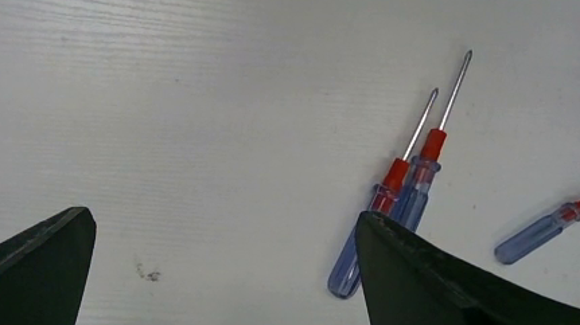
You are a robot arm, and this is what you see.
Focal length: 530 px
What is the projected distance from the fingertips to the thin screwdriver seen at (552,224) along the approach direction? [inches] Return JSON. Answer: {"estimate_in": 4.8}
What side-to-side motion aligns the claw with the thin screwdriver seen at (552,224)? [inches] Return JSON. Count right as positive. Answer: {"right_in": 9.0}
